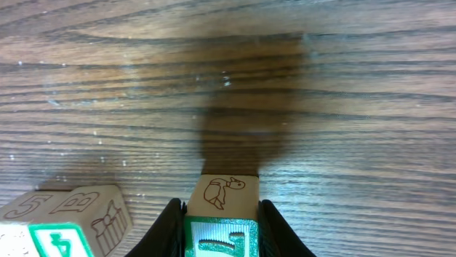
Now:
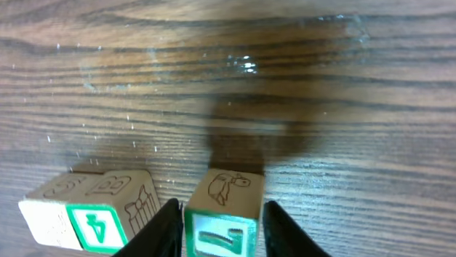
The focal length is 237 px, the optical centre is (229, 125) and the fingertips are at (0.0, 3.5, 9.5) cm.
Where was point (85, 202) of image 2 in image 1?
[49, 222]
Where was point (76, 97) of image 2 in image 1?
[40, 114]
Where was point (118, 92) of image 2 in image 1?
[84, 108]
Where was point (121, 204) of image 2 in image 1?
[87, 221]
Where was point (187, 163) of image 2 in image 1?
[156, 176]
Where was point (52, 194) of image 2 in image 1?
[14, 215]
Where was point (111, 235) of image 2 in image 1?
[77, 254]
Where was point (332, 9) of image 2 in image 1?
[283, 28]
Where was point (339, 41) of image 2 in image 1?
[291, 57]
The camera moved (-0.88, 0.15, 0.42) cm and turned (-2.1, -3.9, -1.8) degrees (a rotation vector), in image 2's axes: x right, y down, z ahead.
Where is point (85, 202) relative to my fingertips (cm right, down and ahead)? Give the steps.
Same point in image 1: (49, 222)
Lens distortion: small, but the parallax is too slight for a reliable depth
Depth ≈ 11.1 cm
Right of the camera = (x − centre x) × depth / focal length = (85 − 229) × 11.1 / 237 = -6.7 cm
Down from the camera = (y − centre y) × depth / focal length = (202 − 125) × 11.1 / 237 = 3.6 cm
From the fingertips = (right, down, depth) − fingertips = (-6.7, 3.6, 11.1) − (0.0, 3.5, 9.5) = (-6.7, 0.1, 1.6) cm
Between the fingers? no
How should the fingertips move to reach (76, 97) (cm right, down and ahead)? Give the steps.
Same point in image 1: (40, 114)
Lens distortion: small, but the parallax is too slight for a reliable depth
Depth ≈ 12.5 cm
Right of the camera = (x − centre x) × depth / focal length = (76 − 229) × 12.5 / 237 = -8.1 cm
Down from the camera = (y − centre y) × depth / focal length = (97 − 125) × 12.5 / 237 = -1.5 cm
From the fingertips = (right, down, depth) − fingertips = (-8.1, -1.5, 12.5) − (0.0, 3.5, 9.5) = (-8.1, -5.0, 3.0) cm
Between the fingers? no
